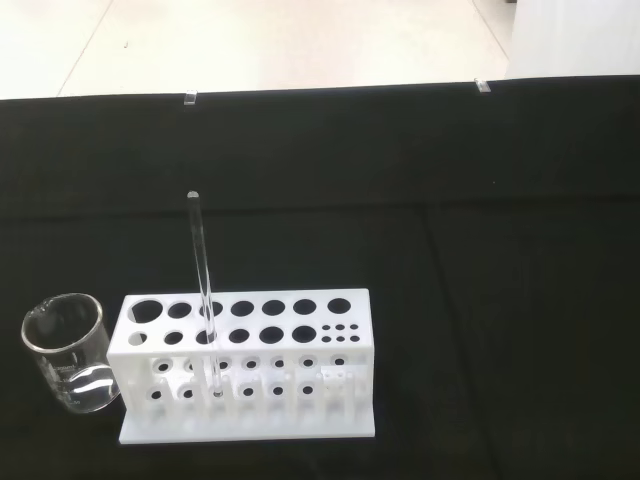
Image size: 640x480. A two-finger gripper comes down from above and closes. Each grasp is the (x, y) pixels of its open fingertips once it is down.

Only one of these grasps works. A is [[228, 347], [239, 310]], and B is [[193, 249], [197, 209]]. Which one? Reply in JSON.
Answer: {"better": "B", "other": "finger_hits_object"}

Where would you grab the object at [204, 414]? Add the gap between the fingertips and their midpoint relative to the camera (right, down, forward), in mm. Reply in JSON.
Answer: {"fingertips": [[183, 219], [221, 218]], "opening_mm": 28, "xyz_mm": [-89, -16, 450]}

